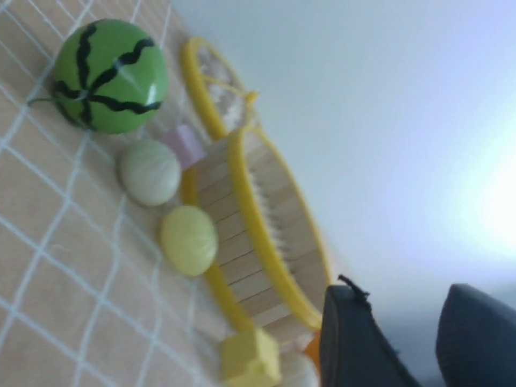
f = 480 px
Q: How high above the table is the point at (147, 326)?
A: Around 0.0 centimetres.
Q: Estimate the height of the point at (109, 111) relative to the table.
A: Around 3.6 centimetres.
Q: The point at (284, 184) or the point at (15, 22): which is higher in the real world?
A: The point at (284, 184).
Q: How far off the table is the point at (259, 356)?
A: Around 2.7 centimetres.
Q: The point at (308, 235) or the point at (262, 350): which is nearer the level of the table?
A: The point at (262, 350).
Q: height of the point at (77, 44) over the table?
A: Around 4.0 centimetres.
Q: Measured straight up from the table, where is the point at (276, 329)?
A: Around 2.3 centimetres.
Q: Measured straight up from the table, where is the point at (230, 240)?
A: Around 3.1 centimetres.
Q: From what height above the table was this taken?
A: Around 17.7 centimetres.
